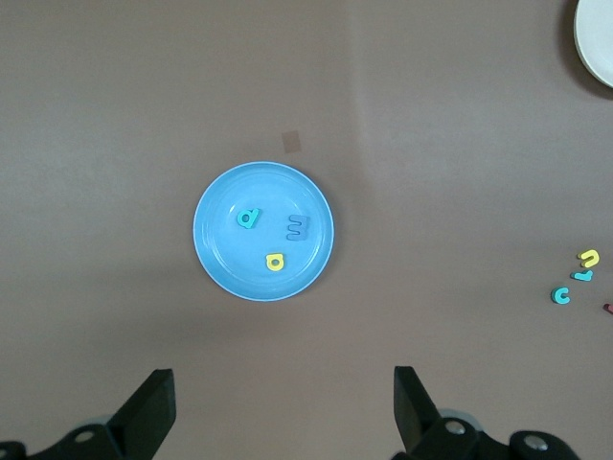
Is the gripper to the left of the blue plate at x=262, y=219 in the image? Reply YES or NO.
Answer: NO.
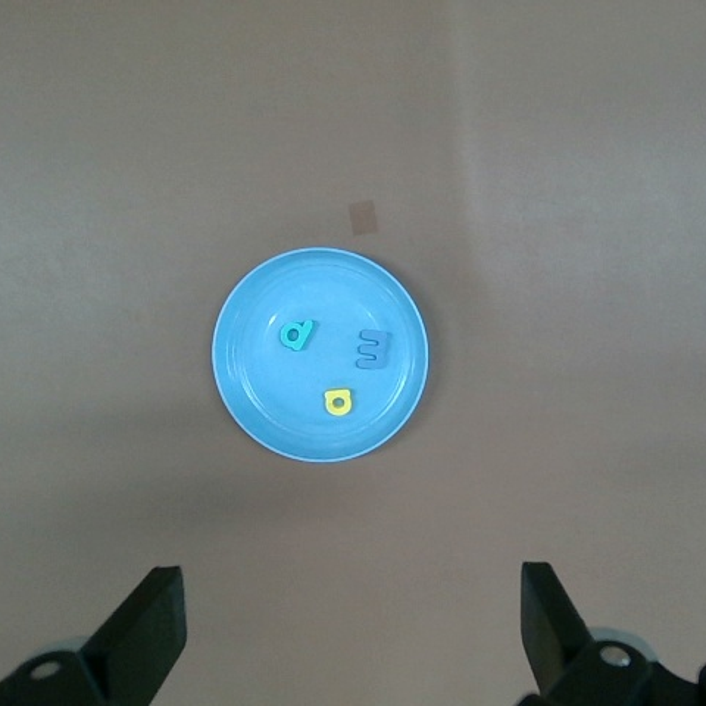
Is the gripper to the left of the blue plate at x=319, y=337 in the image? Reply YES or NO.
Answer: NO.
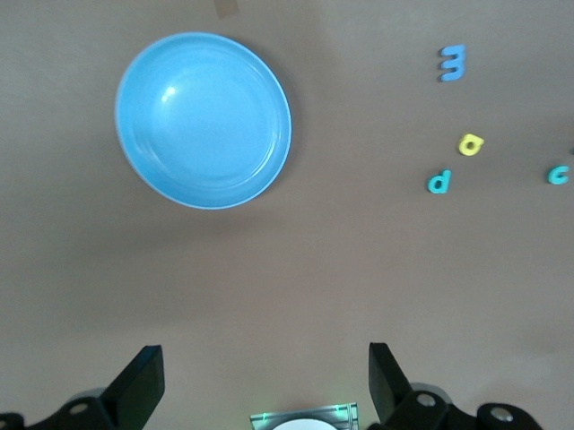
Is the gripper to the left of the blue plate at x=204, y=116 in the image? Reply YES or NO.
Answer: NO.
